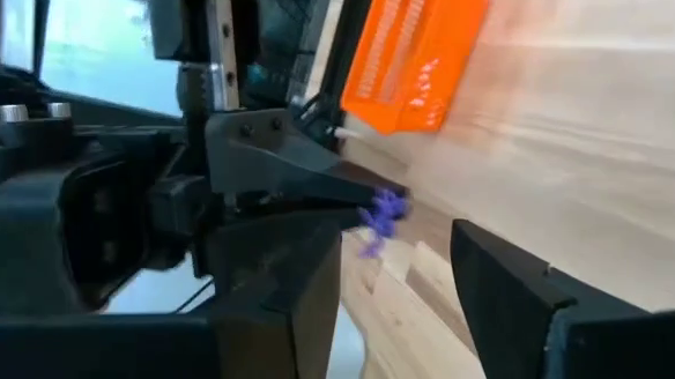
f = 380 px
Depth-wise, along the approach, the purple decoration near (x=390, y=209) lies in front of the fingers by 32 millimeters.
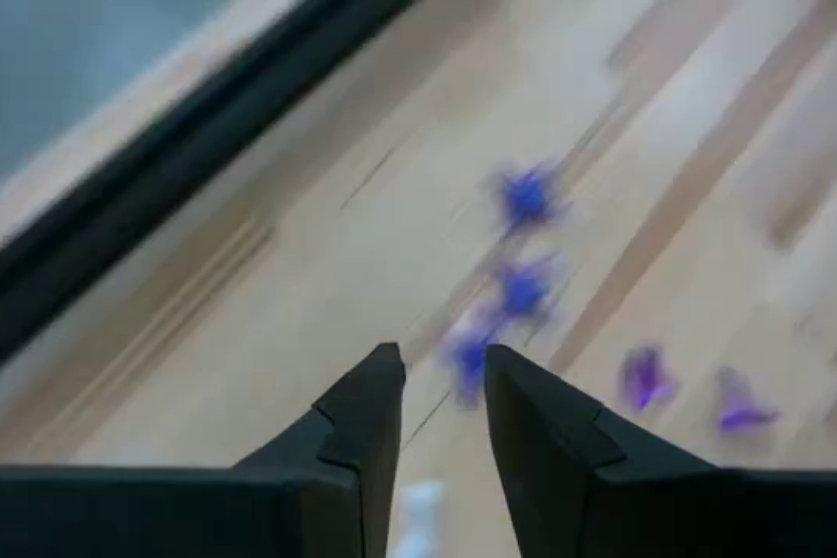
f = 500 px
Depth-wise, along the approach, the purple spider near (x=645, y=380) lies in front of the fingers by 71 millimeters.
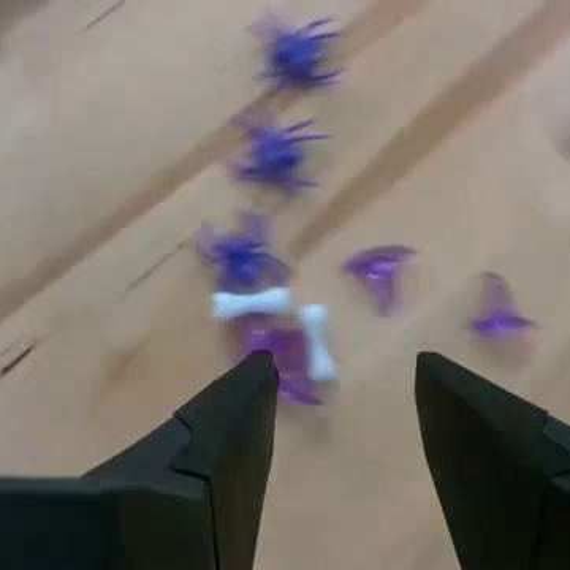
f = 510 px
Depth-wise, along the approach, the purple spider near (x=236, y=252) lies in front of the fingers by 66 millimeters.
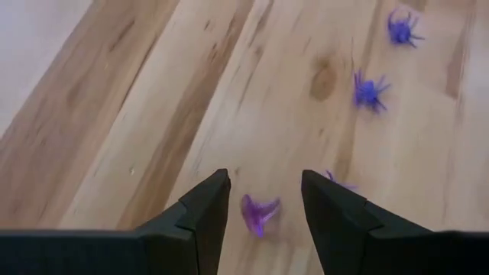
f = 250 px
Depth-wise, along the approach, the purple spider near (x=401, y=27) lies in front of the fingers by 119 millimeters.
